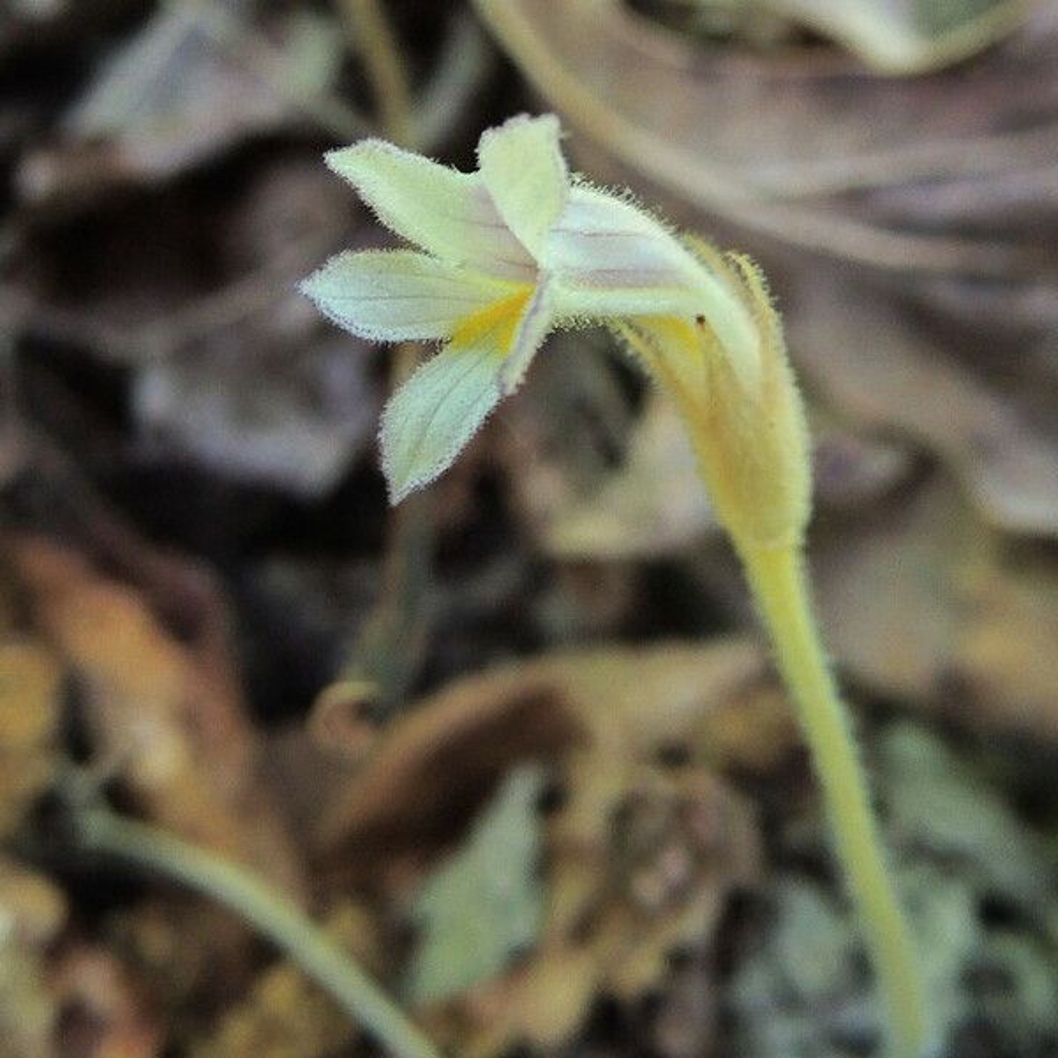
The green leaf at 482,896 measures 0.6 centimetres across.
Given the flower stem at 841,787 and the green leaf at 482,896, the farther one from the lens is the green leaf.
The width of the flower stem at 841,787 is 0.2 centimetres.
